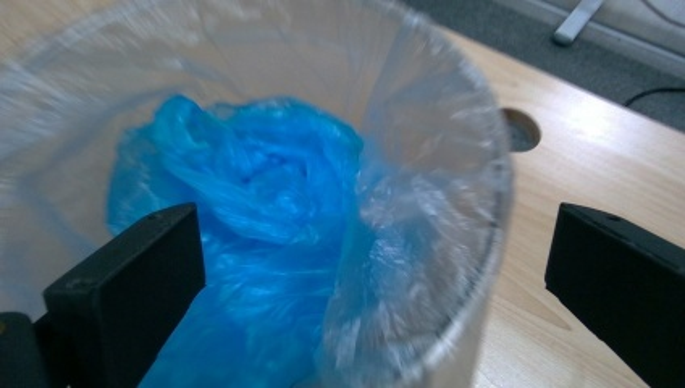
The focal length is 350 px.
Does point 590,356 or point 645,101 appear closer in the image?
point 590,356

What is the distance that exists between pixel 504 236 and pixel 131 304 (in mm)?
252

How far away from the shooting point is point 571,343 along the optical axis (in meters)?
0.223

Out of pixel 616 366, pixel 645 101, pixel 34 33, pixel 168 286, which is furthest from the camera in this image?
pixel 645 101

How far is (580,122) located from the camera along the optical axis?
312mm

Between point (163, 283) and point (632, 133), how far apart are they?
1.252 ft

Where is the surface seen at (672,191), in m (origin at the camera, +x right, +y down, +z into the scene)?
(0.263, -0.002, 0.277)

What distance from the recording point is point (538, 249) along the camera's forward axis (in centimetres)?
25.4

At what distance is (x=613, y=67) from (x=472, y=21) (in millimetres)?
526

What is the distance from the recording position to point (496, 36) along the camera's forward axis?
4.370 feet

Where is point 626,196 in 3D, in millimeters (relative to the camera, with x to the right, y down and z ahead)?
(224, 2, 275)

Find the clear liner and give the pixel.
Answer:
[437, 210]

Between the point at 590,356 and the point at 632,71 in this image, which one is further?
the point at 632,71

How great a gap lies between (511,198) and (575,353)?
0.369ft

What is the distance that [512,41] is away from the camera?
1.318 m

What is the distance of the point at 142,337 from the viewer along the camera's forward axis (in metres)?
0.063

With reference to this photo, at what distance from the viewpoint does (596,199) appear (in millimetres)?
274

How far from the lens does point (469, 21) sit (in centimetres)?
137.5
